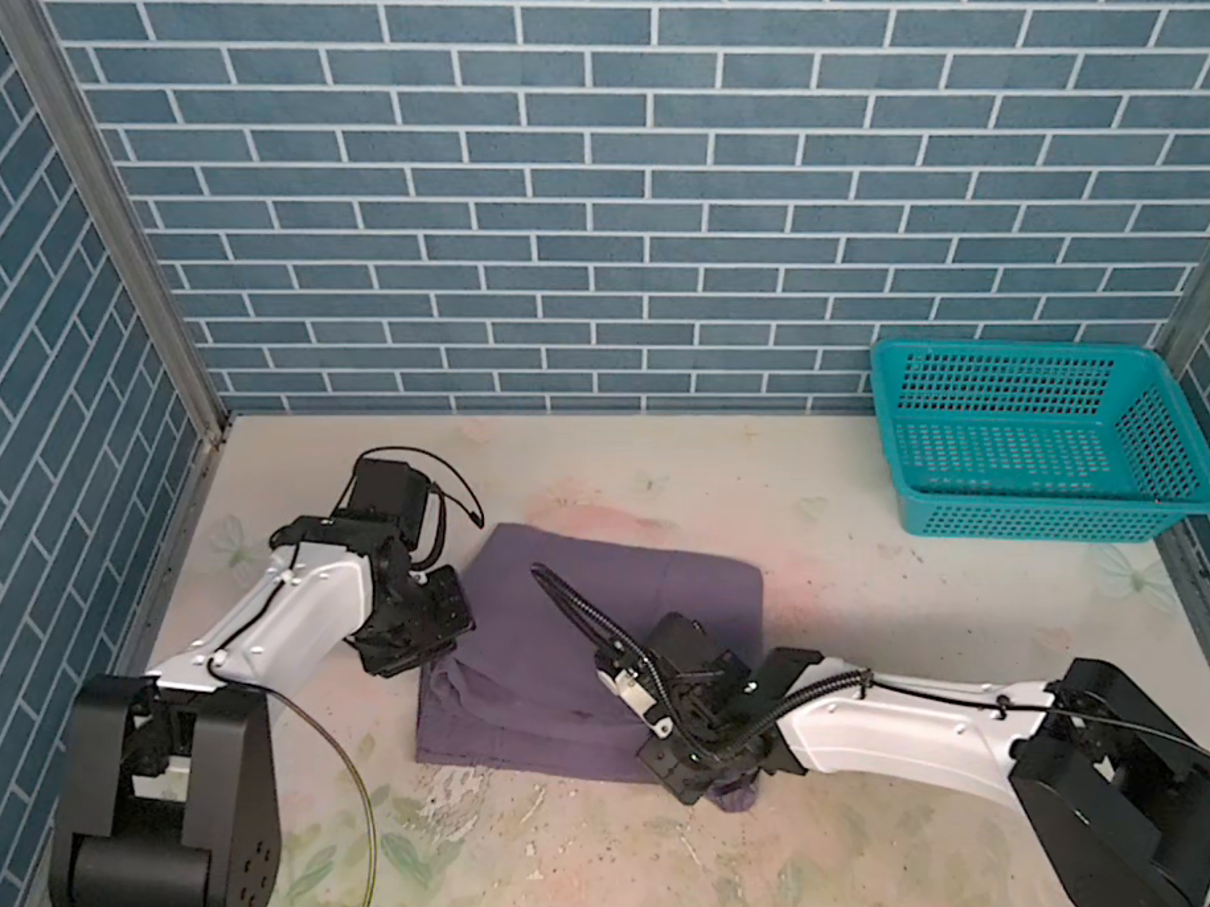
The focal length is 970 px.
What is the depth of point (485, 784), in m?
0.928
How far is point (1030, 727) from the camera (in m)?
0.518
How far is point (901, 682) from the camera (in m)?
0.605
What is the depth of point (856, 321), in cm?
116.9
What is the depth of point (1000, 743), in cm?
52.6
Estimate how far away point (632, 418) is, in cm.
125.6
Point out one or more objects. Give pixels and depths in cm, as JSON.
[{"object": "teal plastic basket", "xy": [1032, 411], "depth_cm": 122.8}]
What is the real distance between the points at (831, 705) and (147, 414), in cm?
88.4
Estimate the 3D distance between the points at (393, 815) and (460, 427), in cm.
49.9
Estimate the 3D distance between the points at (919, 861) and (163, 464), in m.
0.953
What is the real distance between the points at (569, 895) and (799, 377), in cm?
67.9
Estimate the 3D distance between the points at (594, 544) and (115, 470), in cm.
52.7
